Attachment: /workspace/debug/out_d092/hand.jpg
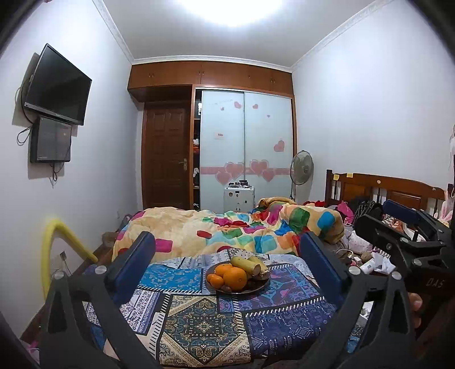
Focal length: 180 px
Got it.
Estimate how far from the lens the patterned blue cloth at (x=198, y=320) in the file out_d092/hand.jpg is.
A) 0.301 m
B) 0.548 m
A
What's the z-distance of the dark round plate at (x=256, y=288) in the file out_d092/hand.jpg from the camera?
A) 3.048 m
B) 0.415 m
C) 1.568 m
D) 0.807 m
B
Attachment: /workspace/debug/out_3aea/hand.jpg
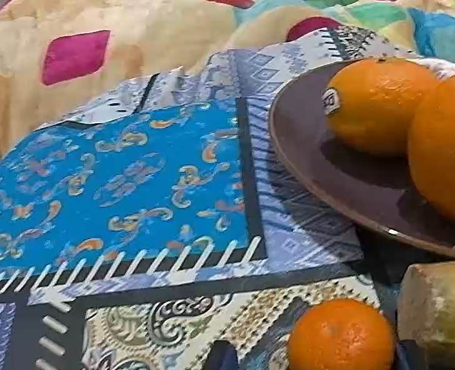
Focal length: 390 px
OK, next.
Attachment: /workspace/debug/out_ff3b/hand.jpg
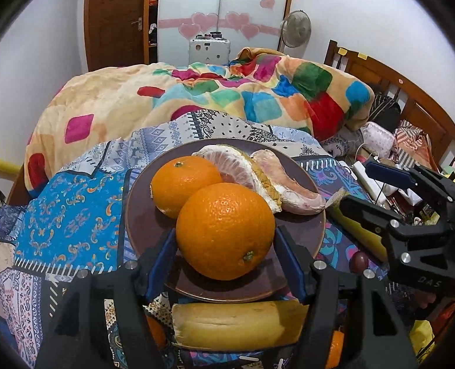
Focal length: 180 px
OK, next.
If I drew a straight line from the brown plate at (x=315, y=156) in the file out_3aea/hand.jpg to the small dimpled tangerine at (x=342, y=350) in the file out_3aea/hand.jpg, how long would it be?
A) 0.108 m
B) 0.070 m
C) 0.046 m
A
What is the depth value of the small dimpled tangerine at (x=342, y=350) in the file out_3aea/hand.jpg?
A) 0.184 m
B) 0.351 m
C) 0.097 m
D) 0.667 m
C
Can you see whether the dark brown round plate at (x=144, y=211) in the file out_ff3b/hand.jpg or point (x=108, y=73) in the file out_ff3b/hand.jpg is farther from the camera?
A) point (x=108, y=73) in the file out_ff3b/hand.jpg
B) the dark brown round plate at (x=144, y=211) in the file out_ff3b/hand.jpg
A
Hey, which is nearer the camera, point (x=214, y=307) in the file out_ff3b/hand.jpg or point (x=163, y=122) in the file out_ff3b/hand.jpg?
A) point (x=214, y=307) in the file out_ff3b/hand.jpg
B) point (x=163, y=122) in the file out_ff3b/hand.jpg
A
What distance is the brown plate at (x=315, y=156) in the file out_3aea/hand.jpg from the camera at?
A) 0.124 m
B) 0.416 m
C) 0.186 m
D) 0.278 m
C
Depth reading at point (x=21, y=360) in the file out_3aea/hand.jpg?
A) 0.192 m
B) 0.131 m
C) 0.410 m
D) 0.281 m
B
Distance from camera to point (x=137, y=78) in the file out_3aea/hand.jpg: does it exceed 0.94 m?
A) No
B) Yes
A
